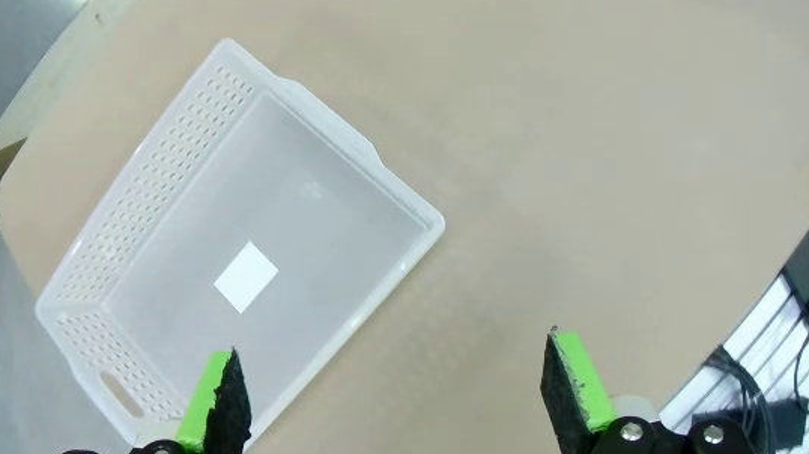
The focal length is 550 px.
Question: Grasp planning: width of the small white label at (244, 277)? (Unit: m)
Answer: Roughly 0.036 metres.

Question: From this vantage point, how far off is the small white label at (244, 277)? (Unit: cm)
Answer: Roughly 43.6 centimetres.

